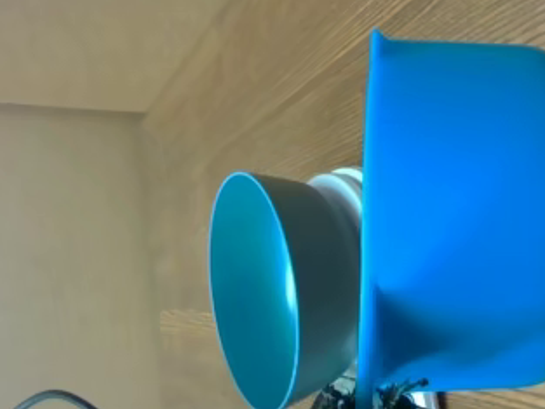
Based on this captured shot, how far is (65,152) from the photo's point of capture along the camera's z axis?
1.077m

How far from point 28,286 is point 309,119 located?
71.8 centimetres

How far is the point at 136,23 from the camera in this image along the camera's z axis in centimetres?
74.6

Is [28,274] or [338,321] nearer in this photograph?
[338,321]

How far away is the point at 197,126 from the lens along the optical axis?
832 mm

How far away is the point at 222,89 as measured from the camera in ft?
2.399

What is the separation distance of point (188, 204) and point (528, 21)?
0.667 metres

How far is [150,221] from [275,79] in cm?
62.2

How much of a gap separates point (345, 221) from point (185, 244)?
1.932 feet

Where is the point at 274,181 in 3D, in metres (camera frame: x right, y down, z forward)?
(0.003, -0.014, 0.368)

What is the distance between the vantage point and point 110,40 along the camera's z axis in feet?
2.601

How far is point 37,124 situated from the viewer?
1.057 meters

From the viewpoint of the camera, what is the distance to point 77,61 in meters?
0.849

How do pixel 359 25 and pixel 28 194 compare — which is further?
pixel 28 194

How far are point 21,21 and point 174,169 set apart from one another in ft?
1.007

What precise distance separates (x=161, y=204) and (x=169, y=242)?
7.9 cm

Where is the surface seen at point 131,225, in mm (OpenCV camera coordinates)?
(-257, 40, 1130)

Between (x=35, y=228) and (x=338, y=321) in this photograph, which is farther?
(x=35, y=228)

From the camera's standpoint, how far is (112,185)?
111.4 cm

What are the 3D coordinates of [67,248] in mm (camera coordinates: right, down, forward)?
(-353, 78, 1076)

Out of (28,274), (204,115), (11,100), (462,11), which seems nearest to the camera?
(462,11)

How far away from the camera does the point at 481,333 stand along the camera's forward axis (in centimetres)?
8.5

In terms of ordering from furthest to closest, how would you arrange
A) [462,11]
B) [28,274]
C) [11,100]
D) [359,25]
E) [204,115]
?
1. [28,274]
2. [11,100]
3. [204,115]
4. [359,25]
5. [462,11]
